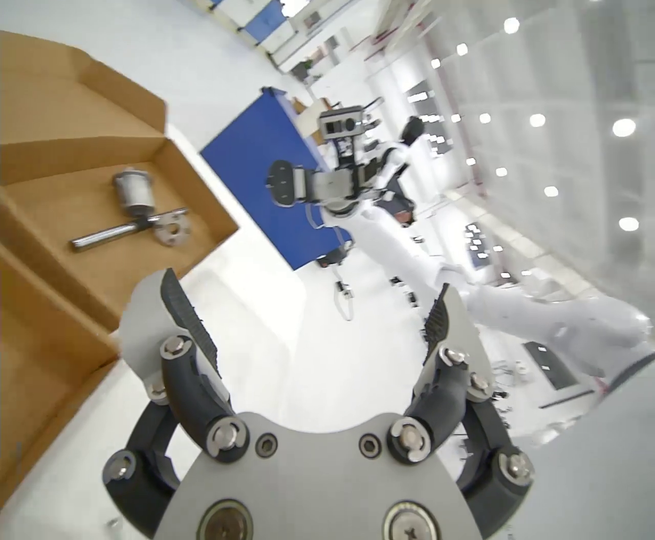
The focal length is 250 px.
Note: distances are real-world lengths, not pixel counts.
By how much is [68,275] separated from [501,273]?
820.7cm

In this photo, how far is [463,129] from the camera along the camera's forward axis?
6203 mm

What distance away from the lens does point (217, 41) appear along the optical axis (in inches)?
125.88

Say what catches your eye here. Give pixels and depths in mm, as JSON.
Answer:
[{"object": "cylinder", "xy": [134, 188], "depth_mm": 356}]

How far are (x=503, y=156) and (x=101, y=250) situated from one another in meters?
7.46

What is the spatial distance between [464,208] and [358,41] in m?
4.89

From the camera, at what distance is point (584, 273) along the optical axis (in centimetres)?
472.5

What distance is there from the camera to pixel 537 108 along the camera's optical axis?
404.7 cm

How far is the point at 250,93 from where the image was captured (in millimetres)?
3365

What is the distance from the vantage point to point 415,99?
19.635 feet

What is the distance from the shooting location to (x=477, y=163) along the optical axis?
651.3 centimetres

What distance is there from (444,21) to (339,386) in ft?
24.60

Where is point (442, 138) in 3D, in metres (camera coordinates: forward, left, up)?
(6.334, -3.292, 3.669)

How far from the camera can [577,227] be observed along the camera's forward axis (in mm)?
4445

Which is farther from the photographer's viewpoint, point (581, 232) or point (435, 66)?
point (435, 66)

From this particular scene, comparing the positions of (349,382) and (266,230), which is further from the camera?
(349,382)

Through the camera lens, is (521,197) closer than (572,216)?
No

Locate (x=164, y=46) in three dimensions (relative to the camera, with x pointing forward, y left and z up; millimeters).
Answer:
(1943, 1331, 1981)
